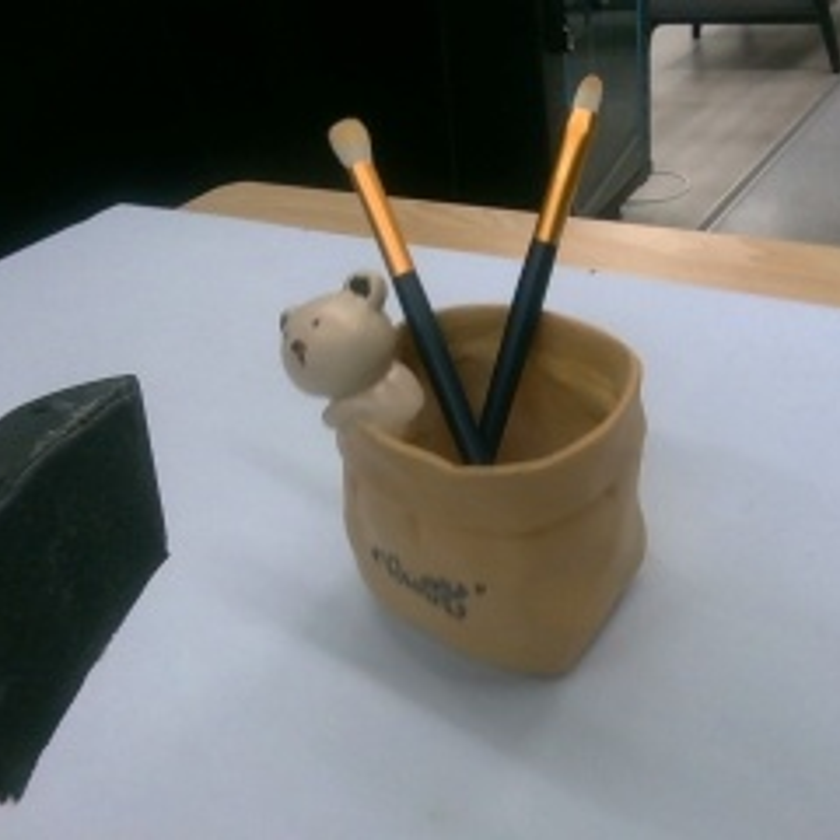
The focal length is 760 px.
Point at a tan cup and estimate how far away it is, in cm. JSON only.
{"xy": [502, 547], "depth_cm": 17.5}
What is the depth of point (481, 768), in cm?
18.9
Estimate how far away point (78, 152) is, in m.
1.192
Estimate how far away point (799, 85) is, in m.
2.839
